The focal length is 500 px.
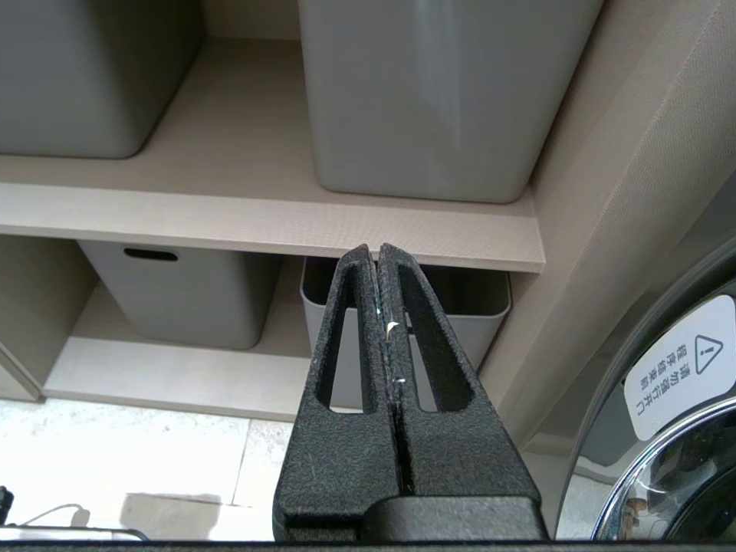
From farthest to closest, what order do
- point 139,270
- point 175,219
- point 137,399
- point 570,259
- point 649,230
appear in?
point 137,399 > point 139,270 > point 175,219 > point 570,259 > point 649,230

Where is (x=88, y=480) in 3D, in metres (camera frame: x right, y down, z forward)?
(-0.461, 0.336, 0.769)

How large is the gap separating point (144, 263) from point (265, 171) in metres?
0.259

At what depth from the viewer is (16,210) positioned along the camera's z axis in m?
0.528

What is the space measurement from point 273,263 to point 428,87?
1.748ft

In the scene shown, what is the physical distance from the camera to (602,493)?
343 mm

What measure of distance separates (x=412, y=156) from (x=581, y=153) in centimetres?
15.9

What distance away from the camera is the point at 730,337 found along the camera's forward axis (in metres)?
0.247

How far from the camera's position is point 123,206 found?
1.772 feet

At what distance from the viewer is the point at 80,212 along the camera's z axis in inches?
20.88

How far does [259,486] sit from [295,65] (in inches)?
26.39

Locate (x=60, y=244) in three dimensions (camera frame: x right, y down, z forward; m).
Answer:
(-0.550, -0.056, 0.832)

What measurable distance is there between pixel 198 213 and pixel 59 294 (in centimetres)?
48.9

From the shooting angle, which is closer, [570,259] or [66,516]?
[570,259]

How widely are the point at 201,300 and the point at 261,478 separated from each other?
1.018 ft

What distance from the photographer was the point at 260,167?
59.0 centimetres

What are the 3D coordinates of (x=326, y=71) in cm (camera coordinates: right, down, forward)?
(-3.9, -18.6, 44.4)

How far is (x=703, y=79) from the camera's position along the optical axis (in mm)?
307

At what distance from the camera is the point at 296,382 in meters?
0.863

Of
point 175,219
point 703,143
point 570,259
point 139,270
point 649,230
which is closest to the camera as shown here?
point 703,143

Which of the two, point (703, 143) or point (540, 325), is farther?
point (540, 325)

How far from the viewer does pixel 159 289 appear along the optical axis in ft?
2.465

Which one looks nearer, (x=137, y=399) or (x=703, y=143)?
(x=703, y=143)
